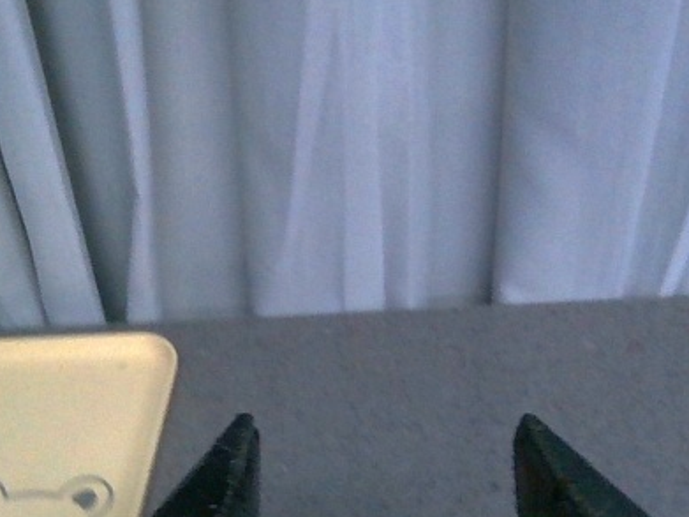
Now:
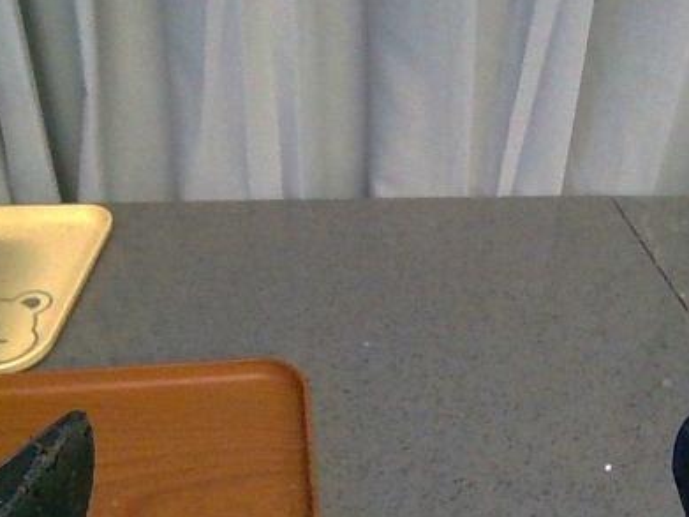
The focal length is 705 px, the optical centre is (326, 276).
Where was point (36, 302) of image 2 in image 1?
[91, 499]
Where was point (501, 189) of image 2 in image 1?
[664, 288]
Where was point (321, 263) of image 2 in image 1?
[460, 416]
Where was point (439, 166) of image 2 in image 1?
[590, 266]
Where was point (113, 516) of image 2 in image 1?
out of view
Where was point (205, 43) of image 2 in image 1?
[296, 131]
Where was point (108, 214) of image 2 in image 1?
[171, 347]
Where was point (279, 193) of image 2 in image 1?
[380, 301]
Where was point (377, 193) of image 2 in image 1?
[506, 297]
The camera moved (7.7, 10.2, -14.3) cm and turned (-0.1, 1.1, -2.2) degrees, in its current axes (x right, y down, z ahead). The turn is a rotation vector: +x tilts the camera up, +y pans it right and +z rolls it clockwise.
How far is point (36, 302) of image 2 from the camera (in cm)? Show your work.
In image 1: (91, 499)
Lens distortion: small
Corrected for the turn = (91, 499) rotated by (0.1, -1.1, 2.2) degrees = (68, 490)
Disparity in y = 490 − 302 = 188 px
Pixels from centre = 490 − 276 = 214 px
Depth = (focal length × move down − pixels from centre × move ahead) / disparity = (705 × 10.2 − 214 × (-14.3)) / 188 = (7191 − (-3060.2)) / 188 = 10251.2 / 188 = 54.5 cm
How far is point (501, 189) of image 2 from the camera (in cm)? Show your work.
In image 1: (664, 288)
Lens distortion: small
Corrected for the turn = (664, 288) rotated by (0.1, -1.1, 2.2) degrees = (647, 299)
Disparity in x = 647 − 501 = 146 px
Pixels from centre = 647 − 326 = 321 px
Depth = (focal length × move right − pixels from centre × move ahead) / disparity = (705 × 7.7 − 321 × (-14.3)) / 146 = (5428.5 − (-4590.3)) / 146 = 10018.8 / 146 = 68.6 cm
